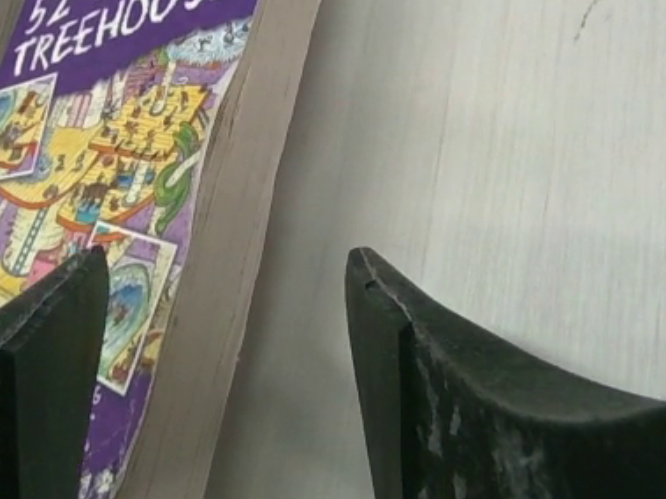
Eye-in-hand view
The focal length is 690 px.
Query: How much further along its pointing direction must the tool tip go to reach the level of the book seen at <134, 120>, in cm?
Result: 6.4 cm
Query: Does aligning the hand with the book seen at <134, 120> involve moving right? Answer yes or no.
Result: No
